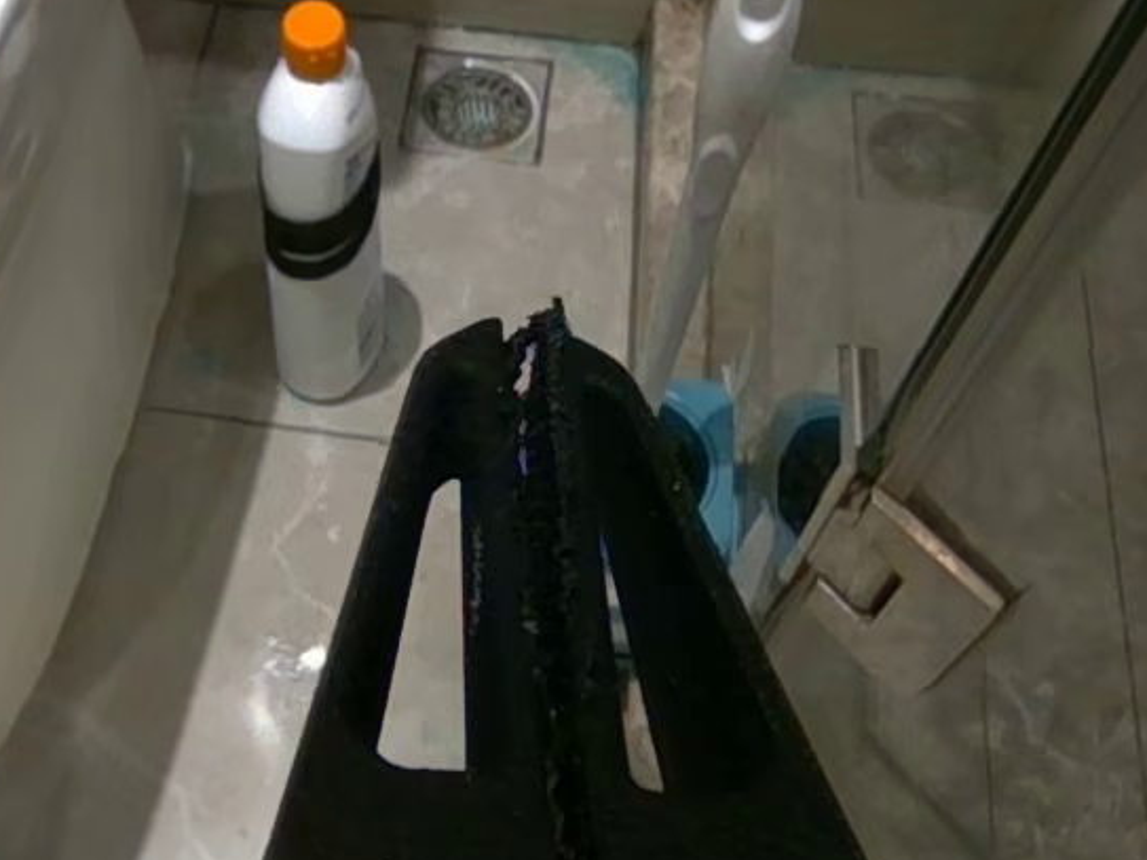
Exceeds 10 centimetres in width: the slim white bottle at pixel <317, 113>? no
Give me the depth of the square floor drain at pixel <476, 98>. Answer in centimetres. 101.0 centimetres
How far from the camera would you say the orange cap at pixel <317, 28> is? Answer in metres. 0.661 metres
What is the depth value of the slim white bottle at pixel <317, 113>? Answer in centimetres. 67.2 centimetres
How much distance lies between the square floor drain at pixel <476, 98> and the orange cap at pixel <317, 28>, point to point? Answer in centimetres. 36.6 centimetres
